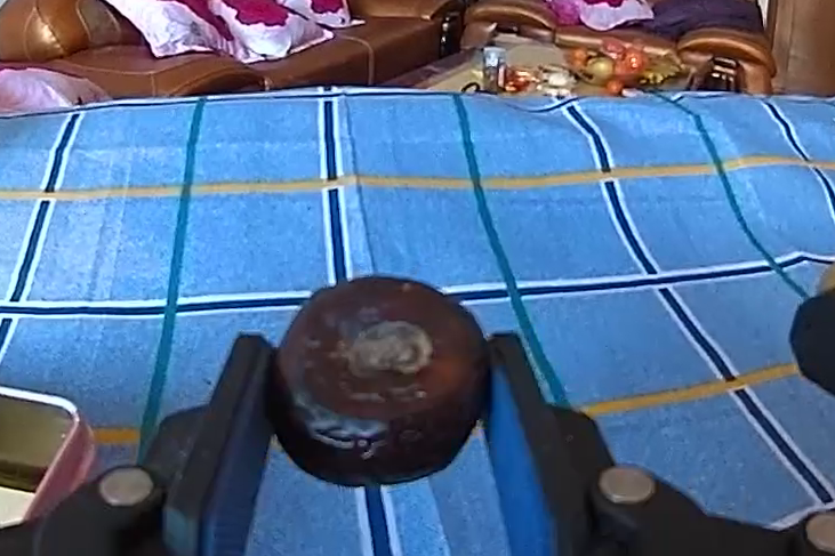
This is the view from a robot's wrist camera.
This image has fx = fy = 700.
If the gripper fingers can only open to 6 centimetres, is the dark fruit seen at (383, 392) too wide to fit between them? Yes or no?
No.
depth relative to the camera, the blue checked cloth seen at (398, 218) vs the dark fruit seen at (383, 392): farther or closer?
Farther.
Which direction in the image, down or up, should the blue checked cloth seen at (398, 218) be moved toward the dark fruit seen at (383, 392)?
Down.
